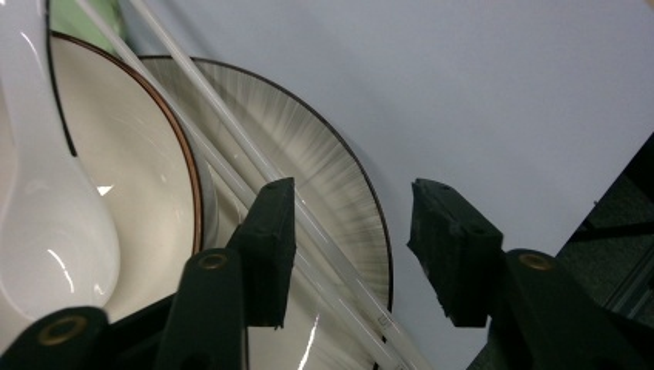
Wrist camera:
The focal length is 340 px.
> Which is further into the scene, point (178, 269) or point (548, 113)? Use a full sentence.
Of the pair point (178, 269) and point (548, 113), the one farther out is point (548, 113).
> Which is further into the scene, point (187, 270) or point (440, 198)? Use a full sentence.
Of the pair point (187, 270) and point (440, 198), the one farther out is point (440, 198).
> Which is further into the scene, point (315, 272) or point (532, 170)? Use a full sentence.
Of the pair point (315, 272) and point (532, 170), the one farther out is point (532, 170).
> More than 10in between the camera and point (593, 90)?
No.
